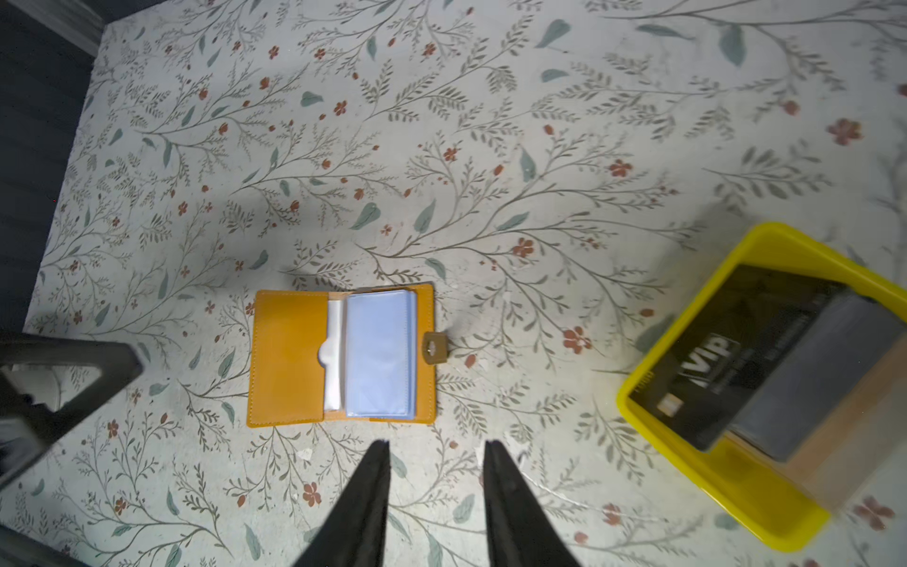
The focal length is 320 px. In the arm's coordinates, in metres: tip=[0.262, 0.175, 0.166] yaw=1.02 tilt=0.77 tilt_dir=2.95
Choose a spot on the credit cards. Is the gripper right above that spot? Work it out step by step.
Credit cards: pixel (711, 358)
Spot straight below the gripper: (502, 399)
Gap right in the picture ~ 0.121 m
Gap up in the picture ~ 0.026 m
Picture right, in the arm's axes = (cos(yaw), sin(yaw)) = (cos(1.02), sin(1.02)) = (0.523, 0.852)
Picture up, in the arm's axes = (-sin(yaw), cos(yaw)) = (-0.852, 0.523)
Move = gap right * picture right + gap up * picture up = 0.121 * (0.523, 0.852) + 0.026 * (-0.852, 0.523) = (0.041, 0.117) m
Target = tip + move = (0.262, 0.175) + (0.041, 0.117) = (0.303, 0.292) m
Length of the move = sqrt(0.041**2 + 0.117**2) = 0.124 m
Lined up (within 0.02 m)? 0.124 >= 0.02, so no
